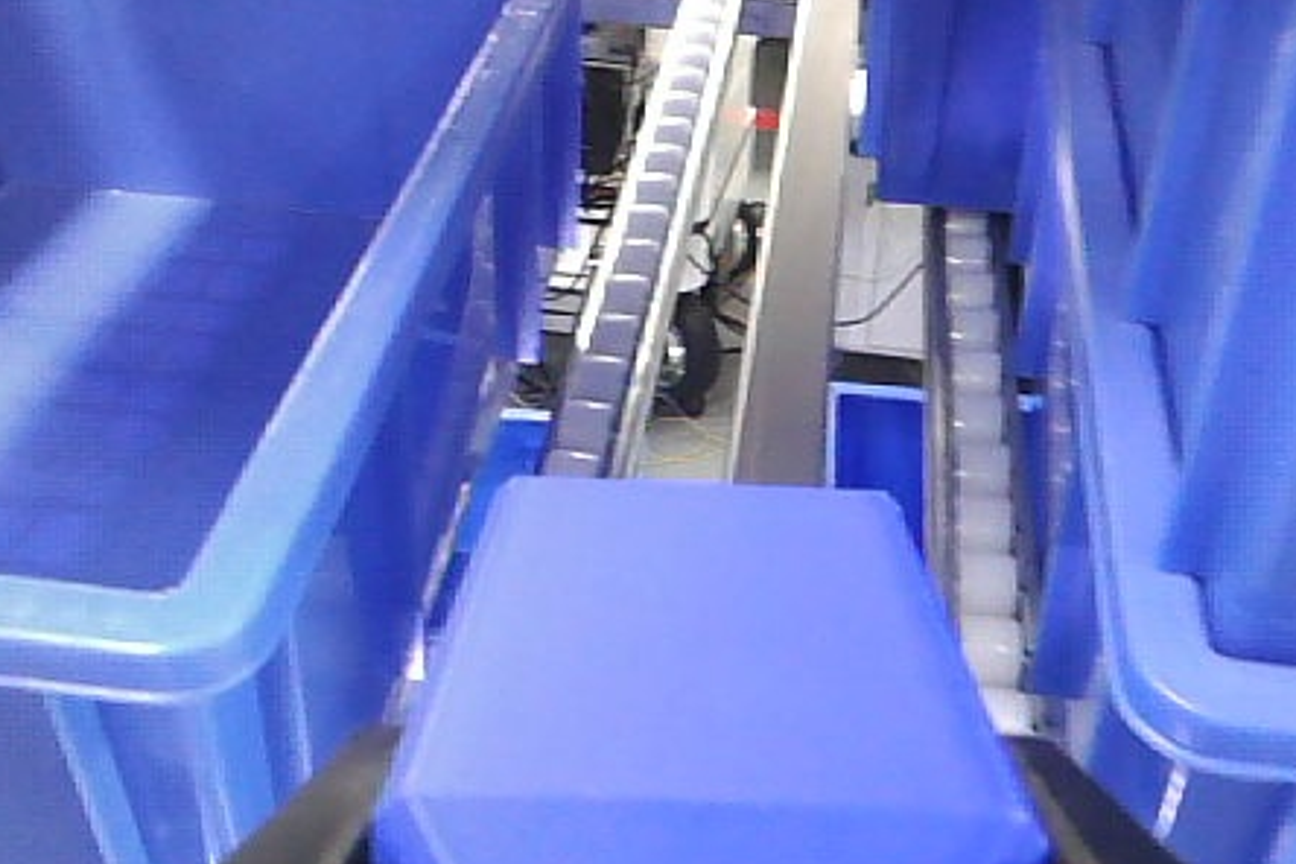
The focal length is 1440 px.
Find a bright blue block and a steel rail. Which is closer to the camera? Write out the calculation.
Bright blue block: at (704, 763), depth: about 10.0 cm
Steel rail: at (801, 205), depth: about 75.8 cm
Depths: 10.0 < 75.8
Closer: bright blue block
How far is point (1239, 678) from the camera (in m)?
0.297
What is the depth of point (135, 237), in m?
0.726
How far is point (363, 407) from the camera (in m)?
0.360
